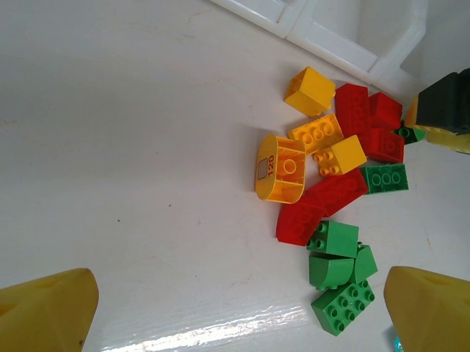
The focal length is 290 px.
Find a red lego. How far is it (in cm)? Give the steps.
Position in the image: (299, 218)
Edge pixels: (284, 242), (312, 196)
Size in pixels = sqrt((312 - 284)^2 + (242 - 196)^2) = 54 px
Real size: about 5.3 cm
Depth = focal length * real size / size in pixels = 290 * 5.3 / 54 = 28.5 cm
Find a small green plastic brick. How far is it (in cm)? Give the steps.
Position in the image: (336, 308)
Edge pixels: (320, 322), (368, 283)
Size in pixels = sqrt((368 - 320)^2 + (322 - 283)^2) = 62 px
Real size: about 6.4 cm
Depth = focal length * real size / size in pixels = 290 * 6.4 / 62 = 29.9 cm
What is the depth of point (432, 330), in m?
0.072
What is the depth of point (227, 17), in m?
0.304
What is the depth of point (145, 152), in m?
0.254
